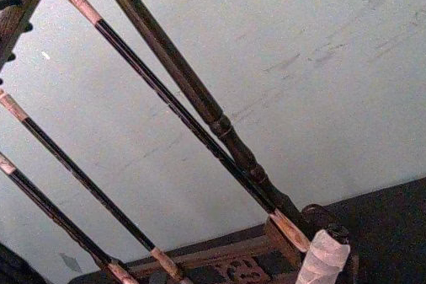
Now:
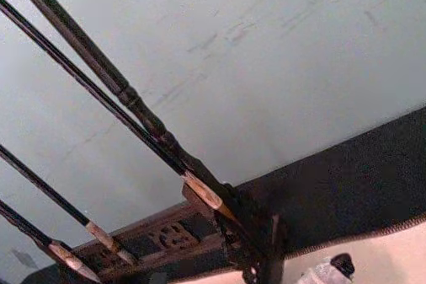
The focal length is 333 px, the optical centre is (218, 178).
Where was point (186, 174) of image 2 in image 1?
[276, 212]
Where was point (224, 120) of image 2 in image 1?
[295, 144]
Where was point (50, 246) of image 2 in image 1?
[110, 265]
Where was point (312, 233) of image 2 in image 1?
[400, 281]
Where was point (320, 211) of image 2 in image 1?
[407, 255]
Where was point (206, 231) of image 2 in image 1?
[281, 269]
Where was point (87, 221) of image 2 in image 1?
[153, 246]
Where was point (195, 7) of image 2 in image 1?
[279, 25]
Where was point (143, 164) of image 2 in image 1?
[202, 183]
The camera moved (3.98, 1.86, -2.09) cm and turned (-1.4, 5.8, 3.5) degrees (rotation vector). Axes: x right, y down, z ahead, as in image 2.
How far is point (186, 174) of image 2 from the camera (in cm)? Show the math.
In image 1: (276, 212)
Lens distortion: small
With the camera's turn undone = (276, 212) rotated by (1.4, -5.8, -3.5) degrees = (243, 201)
Disparity in x = 243 - 186 = 57 px
Pixels from centre = 243 - 218 = 25 px
Depth = (focal length · move right - pixels from centre · move ahead) / disparity = (333 · 3.98 - 25 · (-2.09)) / 57 = (1325.34 - (-52.25)) / 57 = 1377.59 / 57 = 24.2 cm
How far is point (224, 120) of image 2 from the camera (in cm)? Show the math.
In image 1: (295, 144)
Lens distortion: small
With the camera's turn undone = (295, 144) rotated by (1.4, -5.8, -3.5) degrees = (258, 133)
Disparity in x = 258 - 224 = 34 px
Pixels from centre = 258 - 218 = 40 px
Depth = (focal length · move right - pixels from centre · move ahead) / disparity = (333 · 3.98 - 40 · (-2.09)) / 34 = (1325.34 - (-83.6)) / 34 = 1408.94 / 34 = 41.4 cm
